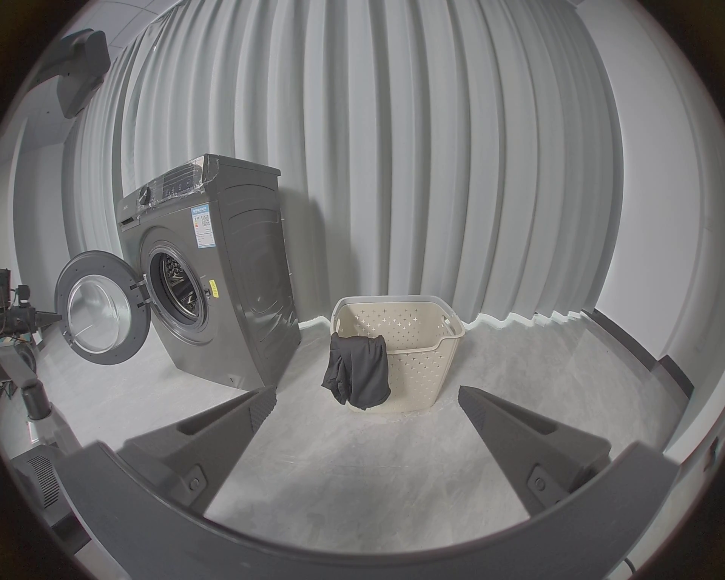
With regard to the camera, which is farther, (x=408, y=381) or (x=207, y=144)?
(x=207, y=144)

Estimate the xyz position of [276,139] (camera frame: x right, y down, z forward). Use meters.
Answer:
(-0.410, -0.704, 0.741)

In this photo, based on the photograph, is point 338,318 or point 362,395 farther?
point 338,318

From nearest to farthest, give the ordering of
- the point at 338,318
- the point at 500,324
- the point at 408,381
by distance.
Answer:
the point at 408,381 < the point at 338,318 < the point at 500,324

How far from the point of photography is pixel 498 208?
0.839m

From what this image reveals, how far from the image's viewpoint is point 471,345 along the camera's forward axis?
946 mm

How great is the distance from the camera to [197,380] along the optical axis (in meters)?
0.700

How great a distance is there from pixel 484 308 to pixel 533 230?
1.849 feet

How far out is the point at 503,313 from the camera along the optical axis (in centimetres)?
107.5

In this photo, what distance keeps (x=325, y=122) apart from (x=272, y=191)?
411 millimetres

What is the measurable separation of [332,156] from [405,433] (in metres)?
1.157

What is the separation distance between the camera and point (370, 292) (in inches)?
42.05

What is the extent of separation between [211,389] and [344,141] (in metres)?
1.303

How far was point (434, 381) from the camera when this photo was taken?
1.857 ft

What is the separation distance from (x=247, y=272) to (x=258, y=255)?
0.280ft

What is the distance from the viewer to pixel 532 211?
31.27 inches

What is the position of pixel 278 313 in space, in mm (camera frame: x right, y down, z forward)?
(-352, 106, 770)

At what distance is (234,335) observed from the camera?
550mm

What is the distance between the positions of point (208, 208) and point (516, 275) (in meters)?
1.408

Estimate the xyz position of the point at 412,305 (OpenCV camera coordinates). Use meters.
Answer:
(0.182, 0.063, 0.720)

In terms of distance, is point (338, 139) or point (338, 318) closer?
point (338, 318)

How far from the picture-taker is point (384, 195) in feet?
2.835

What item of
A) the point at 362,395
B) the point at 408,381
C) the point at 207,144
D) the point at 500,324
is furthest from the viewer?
the point at 500,324
